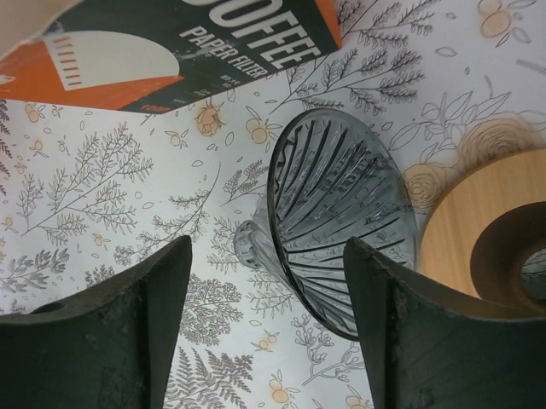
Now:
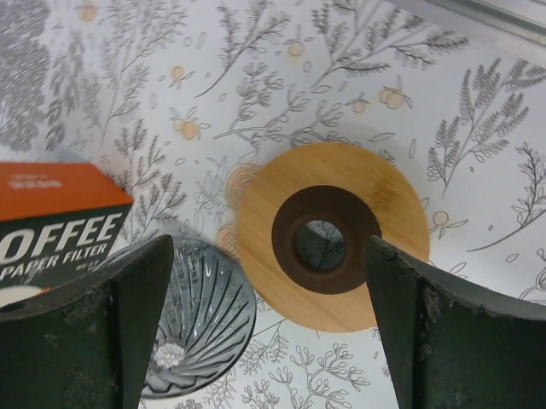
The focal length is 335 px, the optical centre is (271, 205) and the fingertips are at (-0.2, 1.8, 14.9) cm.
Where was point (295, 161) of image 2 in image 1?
out of view
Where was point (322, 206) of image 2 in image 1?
out of view
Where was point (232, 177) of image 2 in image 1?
[493, 123]
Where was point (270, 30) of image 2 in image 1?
out of view
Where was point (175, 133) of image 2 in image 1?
[473, 12]
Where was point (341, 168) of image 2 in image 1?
out of view
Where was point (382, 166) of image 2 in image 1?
out of view
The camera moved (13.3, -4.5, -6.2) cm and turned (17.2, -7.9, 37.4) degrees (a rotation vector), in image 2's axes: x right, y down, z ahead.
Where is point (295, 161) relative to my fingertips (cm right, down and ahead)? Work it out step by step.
Match in image 1: out of view, so can't triangulate
Depth by eye ≈ 20.7 cm
Right of the camera = (x - centre x) * depth / focal length = (295 - 271) * 20.7 / 335 = 1.5 cm
Down from the camera = (y - centre y) * depth / focal length = (161 - 205) * 20.7 / 335 = -2.7 cm
From the fingertips = (right, down, depth) - fingertips = (1.5, -2.7, 20.7) - (-0.2, 1.8, 14.9) = (1.7, -4.5, 5.8) cm
Between the fingers? no
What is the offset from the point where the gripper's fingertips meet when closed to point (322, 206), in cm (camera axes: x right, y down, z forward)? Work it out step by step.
Match in image 1: out of view, so can't triangulate
Depth by eye ≈ 19.4 cm
Right of the camera = (x - centre x) * depth / focal length = (322 - 271) * 19.4 / 335 = 3.0 cm
Down from the camera = (y - centre y) * depth / focal length = (206 - 205) * 19.4 / 335 = 0.1 cm
From the fingertips = (right, down, depth) - fingertips = (3.0, 0.1, 19.4) - (-0.2, 1.8, 14.9) = (3.2, -1.7, 4.5) cm
Between the fingers? no
